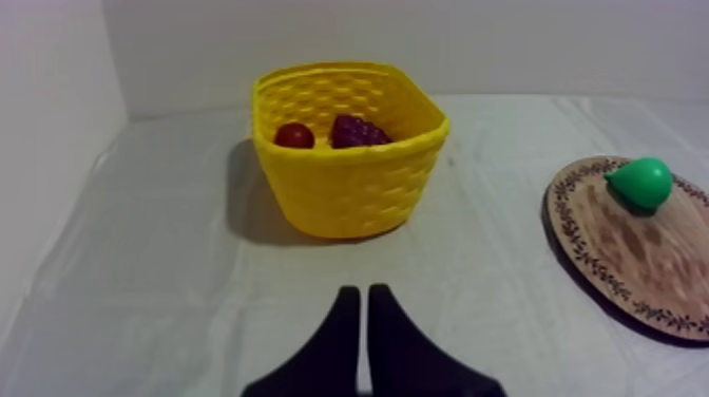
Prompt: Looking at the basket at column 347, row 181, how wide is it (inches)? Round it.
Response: Width-wise, the basket at column 347, row 181 comes in at 6 in.

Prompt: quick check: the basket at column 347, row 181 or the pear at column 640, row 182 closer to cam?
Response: Of the basket at column 347, row 181 and the pear at column 640, row 182, the one in front from the camera's view is the basket.

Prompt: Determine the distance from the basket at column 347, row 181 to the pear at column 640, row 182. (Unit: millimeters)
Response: The straight-line distance between the basket at column 347, row 181 and the pear at column 640, row 182 is 352 mm.

